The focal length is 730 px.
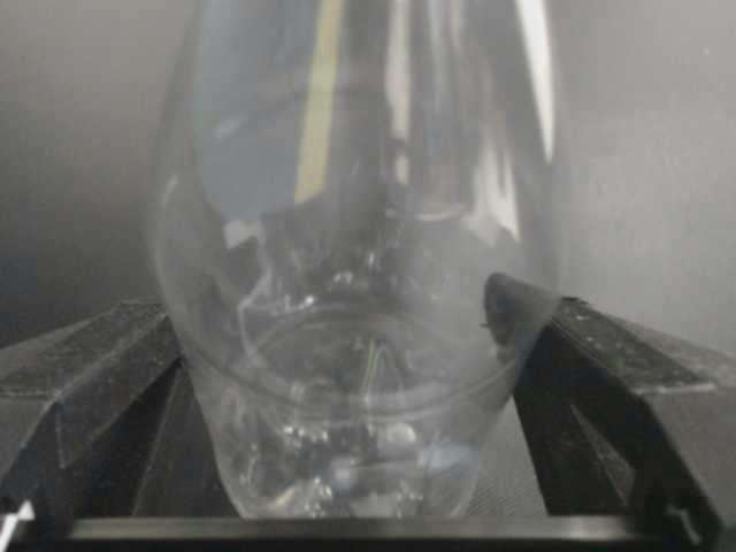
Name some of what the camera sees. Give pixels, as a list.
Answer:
- bottle [358, 299]

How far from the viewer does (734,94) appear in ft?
0.73
